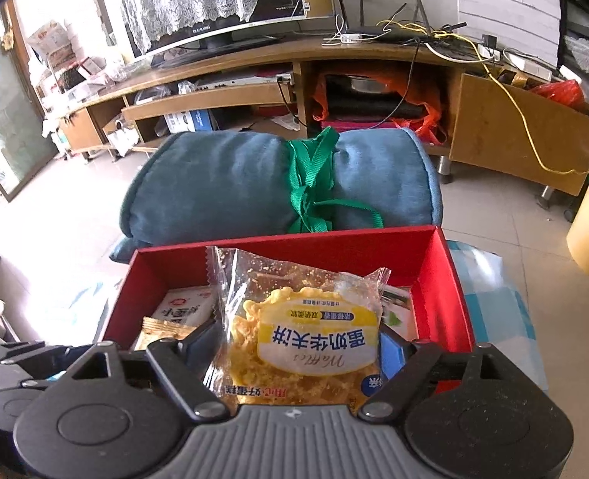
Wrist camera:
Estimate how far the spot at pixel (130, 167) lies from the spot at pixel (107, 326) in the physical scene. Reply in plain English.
From the spot at pixel (107, 326) to the spot at pixel (130, 167) it is 1196 millimeters.
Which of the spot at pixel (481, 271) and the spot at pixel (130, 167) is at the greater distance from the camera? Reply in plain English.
Of the spot at pixel (481, 271) and the spot at pixel (130, 167), the one with the larger depth is the spot at pixel (130, 167).
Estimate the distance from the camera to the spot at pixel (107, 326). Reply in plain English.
As far as I can tell, the spot at pixel (107, 326) is 197 millimeters from the camera.
